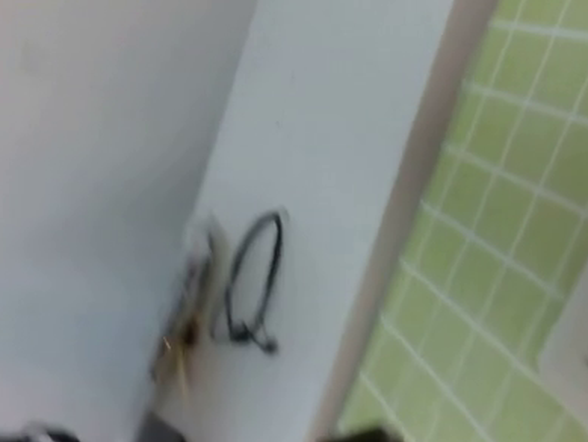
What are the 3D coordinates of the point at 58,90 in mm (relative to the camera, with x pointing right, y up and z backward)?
(-318, 175, -1274)

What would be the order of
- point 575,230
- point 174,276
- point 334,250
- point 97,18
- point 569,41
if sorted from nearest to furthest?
1. point 575,230
2. point 569,41
3. point 334,250
4. point 174,276
5. point 97,18

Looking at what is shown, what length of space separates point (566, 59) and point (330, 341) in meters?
0.281

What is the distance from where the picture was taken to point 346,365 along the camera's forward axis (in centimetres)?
65.7

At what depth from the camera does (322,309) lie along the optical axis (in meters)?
0.704

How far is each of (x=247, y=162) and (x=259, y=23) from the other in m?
0.214

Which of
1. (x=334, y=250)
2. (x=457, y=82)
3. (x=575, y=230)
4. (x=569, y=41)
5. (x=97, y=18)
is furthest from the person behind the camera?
(x=97, y=18)

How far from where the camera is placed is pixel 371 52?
0.771 metres

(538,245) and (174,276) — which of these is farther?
(174,276)

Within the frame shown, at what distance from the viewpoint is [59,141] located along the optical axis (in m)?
1.288

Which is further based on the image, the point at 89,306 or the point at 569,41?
the point at 89,306

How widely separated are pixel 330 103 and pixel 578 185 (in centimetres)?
41.2

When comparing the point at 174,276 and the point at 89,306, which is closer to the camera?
the point at 174,276

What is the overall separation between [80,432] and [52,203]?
357 millimetres

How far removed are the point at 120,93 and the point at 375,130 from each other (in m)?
0.658

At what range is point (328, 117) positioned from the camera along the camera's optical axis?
0.823 metres

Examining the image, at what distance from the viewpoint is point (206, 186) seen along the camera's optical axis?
115.9cm

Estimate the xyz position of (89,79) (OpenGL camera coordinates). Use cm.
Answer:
(-27.6, 19.0, -127.7)

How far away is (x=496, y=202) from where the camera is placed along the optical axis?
20.00 inches

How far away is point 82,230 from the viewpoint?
1321 mm

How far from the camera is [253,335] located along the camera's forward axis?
83.3 centimetres

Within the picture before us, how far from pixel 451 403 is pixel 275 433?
0.261 meters

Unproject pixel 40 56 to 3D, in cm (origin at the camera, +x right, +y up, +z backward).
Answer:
(-33.7, 21.7, -126.0)
